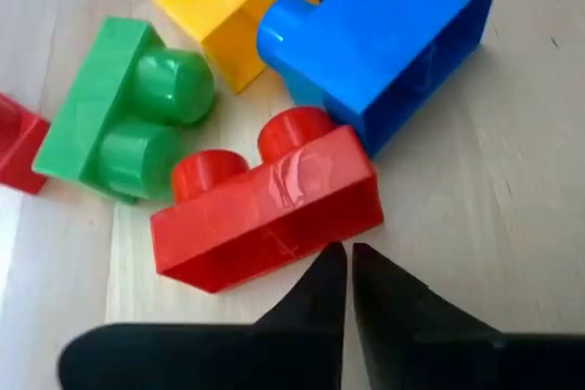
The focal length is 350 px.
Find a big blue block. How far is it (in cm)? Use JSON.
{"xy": [364, 54], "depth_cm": 10.4}
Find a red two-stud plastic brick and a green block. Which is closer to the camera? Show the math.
Red two-stud plastic brick: at (254, 217), depth ≈ 9.3 cm
Green block: at (143, 87), depth ≈ 12.7 cm
Depths: 9.3 < 12.7
Closer to the camera: red two-stud plastic brick
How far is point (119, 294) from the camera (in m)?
0.131
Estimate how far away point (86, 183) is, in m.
0.117
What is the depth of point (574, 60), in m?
0.122
